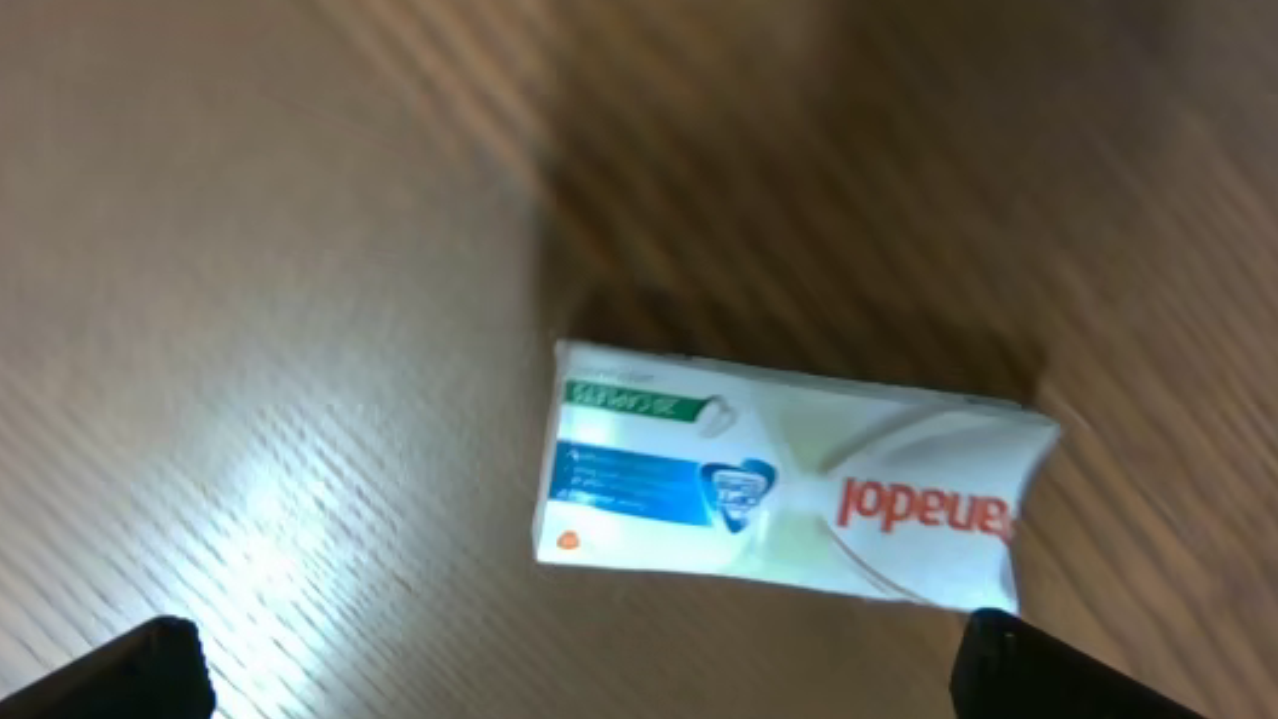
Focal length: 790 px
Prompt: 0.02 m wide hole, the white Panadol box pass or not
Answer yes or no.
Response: No.

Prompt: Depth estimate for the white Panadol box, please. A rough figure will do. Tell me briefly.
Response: Roughly 0.18 m from the viewpoint.

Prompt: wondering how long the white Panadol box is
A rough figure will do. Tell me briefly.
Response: About 0.11 m.

